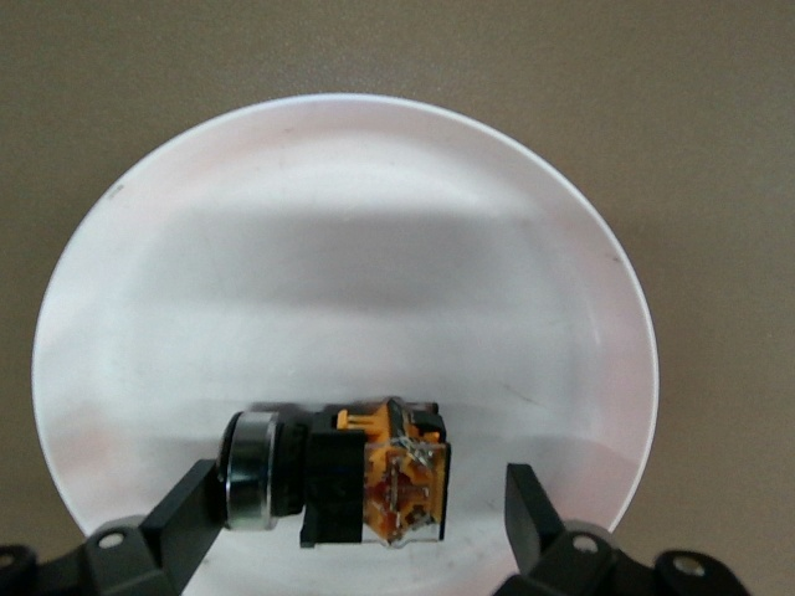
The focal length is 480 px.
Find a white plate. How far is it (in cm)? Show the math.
Position in the image: (316, 248)
Edges: (35, 345), (654, 345)
Size in the image = 654 - 35 = 619 px
Physical size ~ 17.5 cm
Depth = focal length * physical size / size in the image = 480 * 17.5 / 619 = 13.6 cm
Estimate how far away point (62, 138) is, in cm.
14.0
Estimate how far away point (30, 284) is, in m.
0.150
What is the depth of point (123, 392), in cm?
15.4
